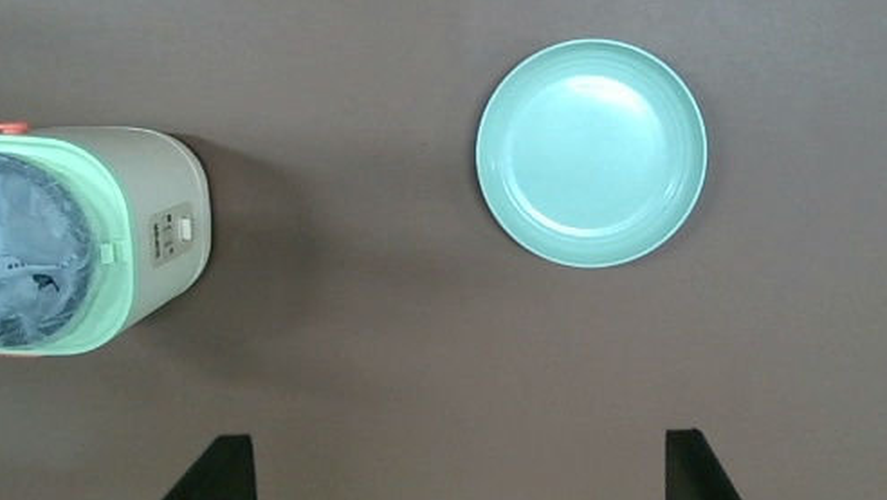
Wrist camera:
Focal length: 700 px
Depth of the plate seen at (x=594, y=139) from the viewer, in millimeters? Close to 611mm.
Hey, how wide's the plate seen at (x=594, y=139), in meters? Best guess: 0.197m.
